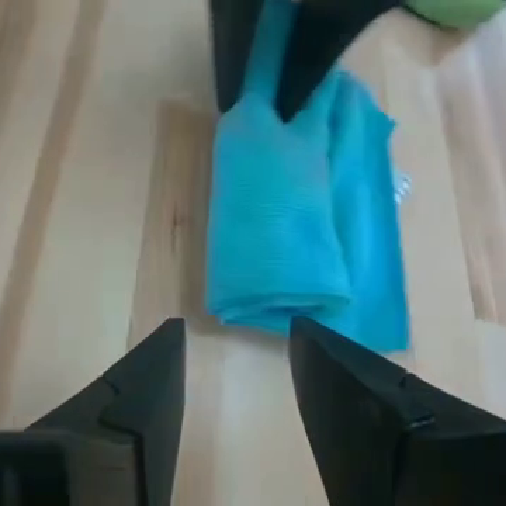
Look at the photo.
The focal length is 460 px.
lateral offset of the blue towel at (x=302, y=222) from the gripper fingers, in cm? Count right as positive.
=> 2.9
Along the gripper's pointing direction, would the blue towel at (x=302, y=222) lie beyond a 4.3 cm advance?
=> Yes
